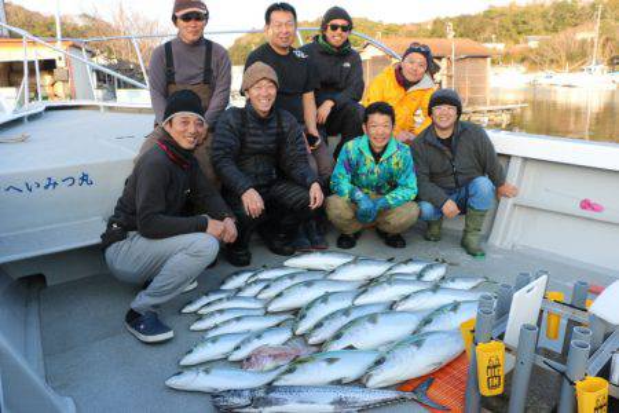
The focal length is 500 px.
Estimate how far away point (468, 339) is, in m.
2.28
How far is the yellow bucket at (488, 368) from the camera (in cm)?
194.0
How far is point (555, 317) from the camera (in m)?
2.46
